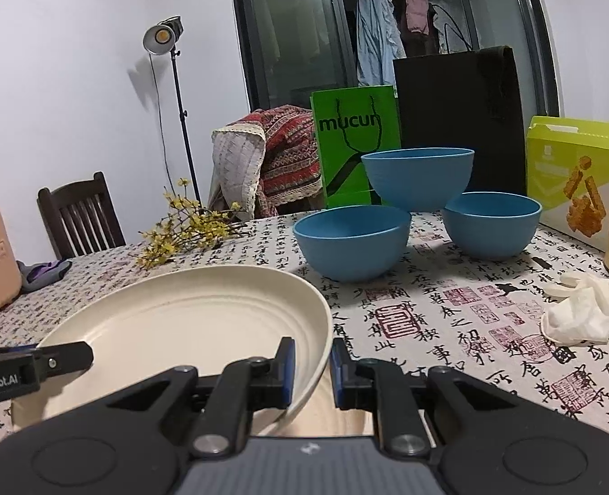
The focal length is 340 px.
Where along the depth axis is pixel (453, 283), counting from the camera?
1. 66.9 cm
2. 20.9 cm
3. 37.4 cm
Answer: 3. 37.4 cm
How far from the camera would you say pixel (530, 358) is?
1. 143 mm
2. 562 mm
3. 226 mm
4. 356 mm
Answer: 3. 226 mm
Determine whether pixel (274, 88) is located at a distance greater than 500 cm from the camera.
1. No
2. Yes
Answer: 1. No
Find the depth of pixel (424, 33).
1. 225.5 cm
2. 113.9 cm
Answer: 1. 225.5 cm
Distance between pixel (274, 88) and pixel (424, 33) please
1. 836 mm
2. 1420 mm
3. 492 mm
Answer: 2. 1420 mm
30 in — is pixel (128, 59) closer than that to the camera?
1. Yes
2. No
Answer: 2. No
